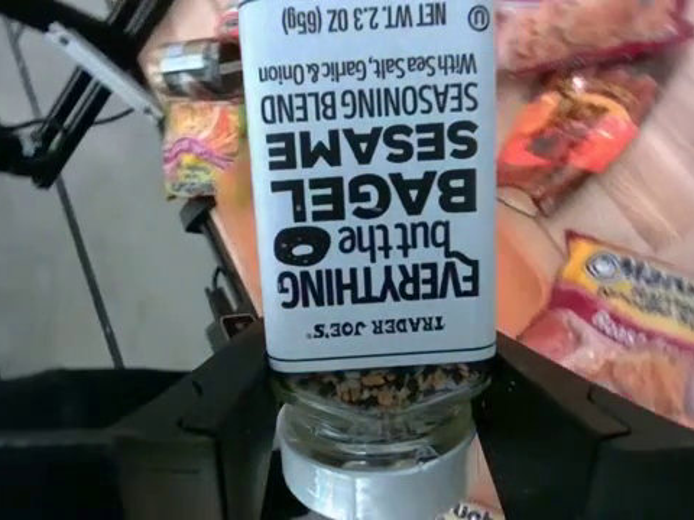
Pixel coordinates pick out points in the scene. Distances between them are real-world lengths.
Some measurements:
Prompt: Report the point-to-point distance between the spot at (430, 431) and the spot at (190, 487).
Response: 4.9 cm

Prompt: Report the point-to-point distance between the spot at (122, 234) and the spot at (249, 338).
Response: 213.2 cm

Prompt: Report the point-to-point distance between the spot at (542, 293) and the spot at (180, 22).
Response: 53.2 cm

